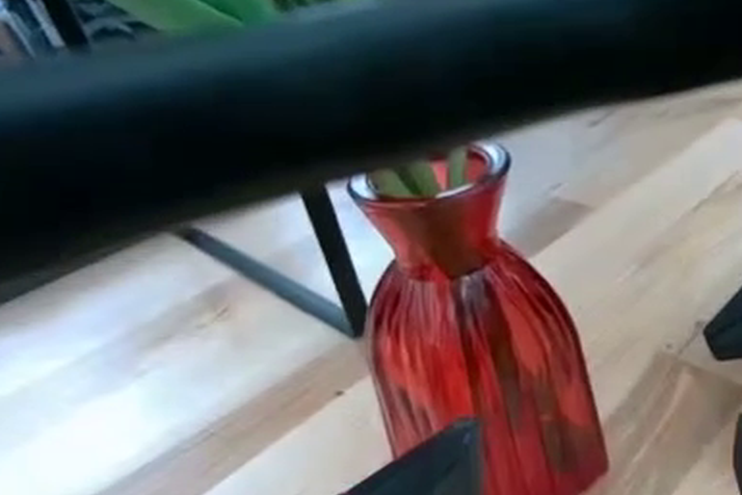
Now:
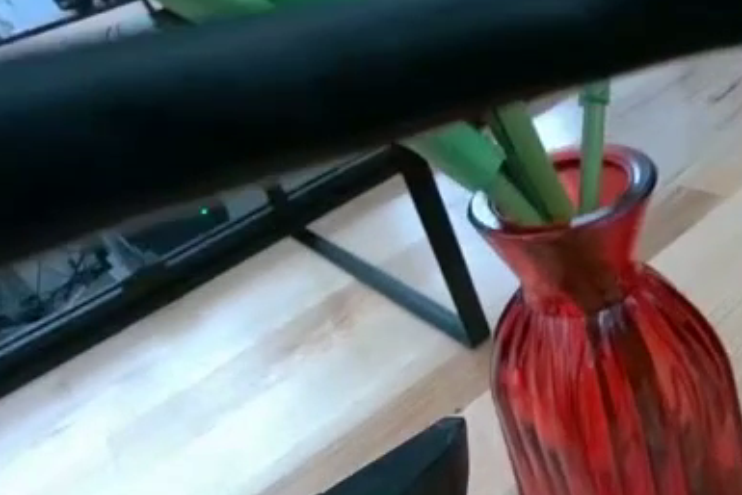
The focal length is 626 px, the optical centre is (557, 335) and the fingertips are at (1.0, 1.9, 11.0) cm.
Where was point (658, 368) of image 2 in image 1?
[513, 333]
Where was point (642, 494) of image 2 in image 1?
[502, 452]
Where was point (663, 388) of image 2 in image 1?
[518, 351]
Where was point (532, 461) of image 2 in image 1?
[405, 423]
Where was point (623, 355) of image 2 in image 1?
[483, 320]
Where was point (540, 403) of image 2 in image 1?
[411, 367]
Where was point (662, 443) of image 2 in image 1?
[518, 405]
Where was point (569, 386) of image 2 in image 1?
[435, 346]
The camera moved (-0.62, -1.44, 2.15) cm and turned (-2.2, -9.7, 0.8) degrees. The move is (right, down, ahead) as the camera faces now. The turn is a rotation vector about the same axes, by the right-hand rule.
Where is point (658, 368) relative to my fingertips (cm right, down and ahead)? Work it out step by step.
Match in image 1: (513, 333)
Lens distortion: small
Without the rotation = (513, 333) rotated by (2.2, 9.7, -0.8) degrees = (619, 309)
Parallax in y = 309 − 368 = -59 px
Pixels from centre = 309 − 335 = -26 px
Depth = (focal length × move down − pixels from centre × move ahead) / parallax = (626 × (-1.44) − (-26) × 2.15) / (-59) = (-901.44 − (-55.9)) / (-59) = -845.54 / (-59) = 14.3 cm
Right of the camera = (x − centre x) × depth / focal length = (658 − 557) × 14.3 / 626 = 2.3 cm
Down from the camera = (y − centre y) × depth / focal length = (368 − 335) × 14.3 / 626 = 0.8 cm
From the fingertips = (right, down, depth) − fingertips = (2.3, 0.8, 14.3) − (1.0, 1.9, 11.0) = (1.3, -1.1, 3.3) cm
Between the fingers? no
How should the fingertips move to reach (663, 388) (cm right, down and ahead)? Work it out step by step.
Match in image 1: (518, 351)
Lens distortion: small
Without the rotation = (518, 351) rotated by (2.2, 9.7, -0.8) degrees = (624, 327)
Parallax in y = 327 − 388 = -61 px
Pixels from centre = 327 − 335 = -8 px
Depth = (focal length × move down − pixels from centre × move ahead) / parallax = (626 × (-1.44) − (-8) × 2.15) / (-61) = (-901.44 − (-17.2)) / (-61) = -884.24 / (-61) = 14.5 cm
Right of the camera = (x − centre x) × depth / focal length = (663 − 557) × 14.5 / 626 = 2.5 cm
Down from the camera = (y − centre y) × depth / focal length = (388 − 335) × 14.5 / 626 = 1.2 cm
From the fingertips = (right, down, depth) − fingertips = (2.5, 1.2, 14.5) − (1.0, 1.9, 11.0) = (1.5, -0.7, 3.5) cm
Between the fingers? no
